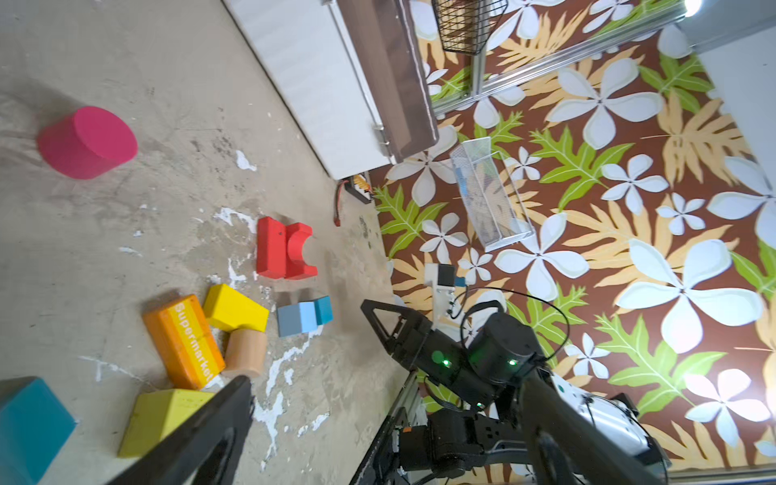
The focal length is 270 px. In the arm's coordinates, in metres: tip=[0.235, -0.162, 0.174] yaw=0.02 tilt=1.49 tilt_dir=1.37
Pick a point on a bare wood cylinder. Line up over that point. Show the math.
Bare wood cylinder: pixel (245, 351)
Going straight down, the gripper lands at: (66, 455)
Error right in the image ~ 0.058 m
Error up in the image ~ 0.075 m
Image right, in the arm's axes = (cos(yaw), sin(yaw)) = (cos(0.02), sin(0.02)) = (1.000, 0.020)
Image up, in the arm's axes = (-sin(yaw), cos(yaw)) = (-0.020, 1.000)
Move = error right * image right + error up * image up = 0.058 * (1.000, 0.020) + 0.075 * (-0.020, 1.000) = (0.057, 0.076) m
Goal = tip + move = (0.235, -0.162) + (0.057, 0.076) = (0.292, -0.086) m
Distance to move = sqrt(0.057**2 + 0.076**2) = 0.095 m
Lined up before moving (within 0.02 m)? 0.095 >= 0.02, so no
